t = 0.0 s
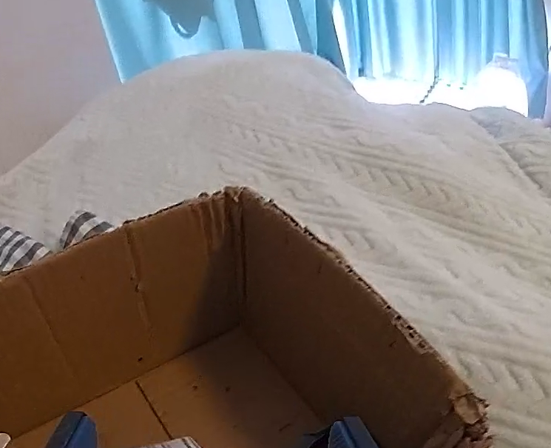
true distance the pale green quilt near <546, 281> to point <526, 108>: 1673 millimetres
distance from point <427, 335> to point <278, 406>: 136 millimetres
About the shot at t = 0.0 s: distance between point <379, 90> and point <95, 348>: 2163 millimetres
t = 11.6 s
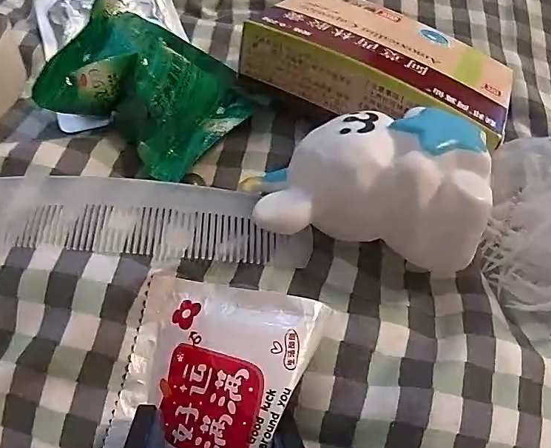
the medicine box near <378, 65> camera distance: 159 millimetres
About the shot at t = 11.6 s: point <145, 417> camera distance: 96 millimetres
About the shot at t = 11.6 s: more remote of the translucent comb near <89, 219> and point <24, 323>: the translucent comb near <89, 219>
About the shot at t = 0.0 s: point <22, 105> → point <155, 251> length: 577 millimetres
